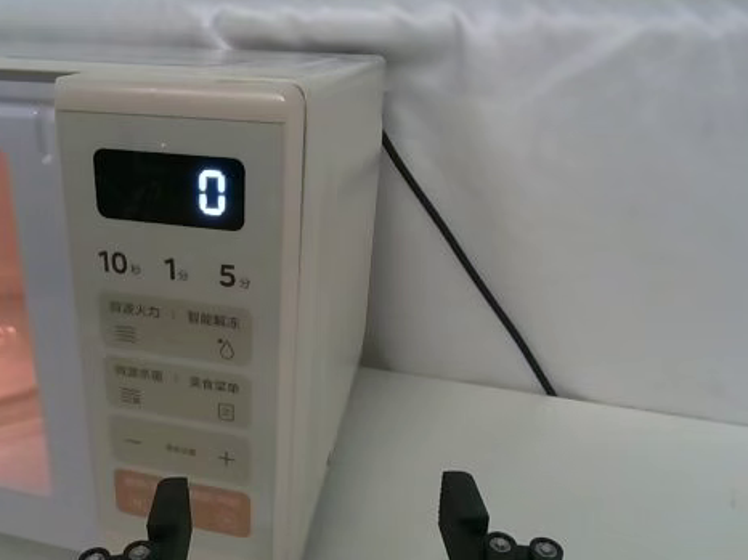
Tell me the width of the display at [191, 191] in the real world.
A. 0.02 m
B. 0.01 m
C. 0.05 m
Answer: A
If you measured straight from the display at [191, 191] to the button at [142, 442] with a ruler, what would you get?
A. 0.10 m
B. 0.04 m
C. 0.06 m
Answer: A
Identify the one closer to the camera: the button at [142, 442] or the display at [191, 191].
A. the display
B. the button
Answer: A
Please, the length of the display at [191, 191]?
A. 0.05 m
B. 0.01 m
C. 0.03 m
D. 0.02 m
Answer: A
